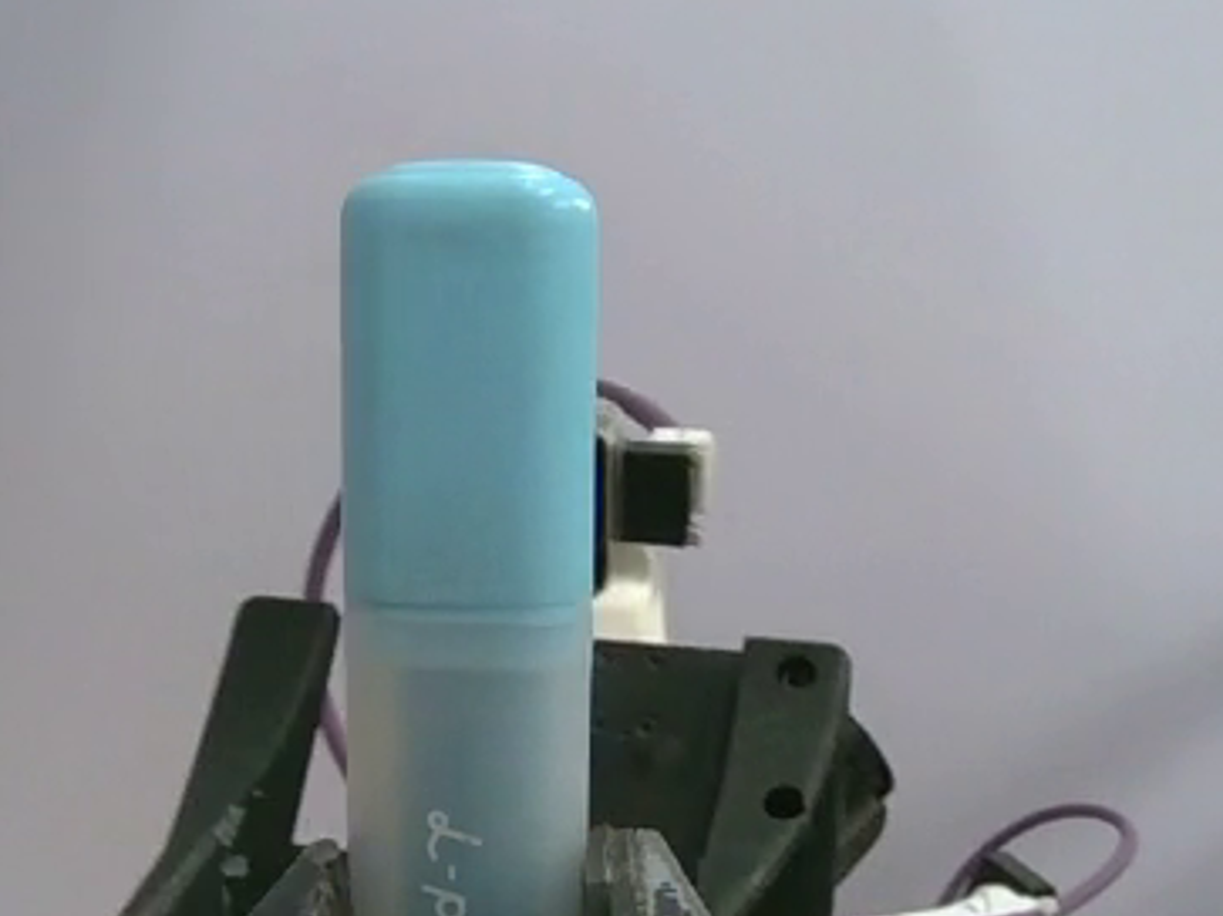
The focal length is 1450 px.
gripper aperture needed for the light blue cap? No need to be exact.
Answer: 1 inch
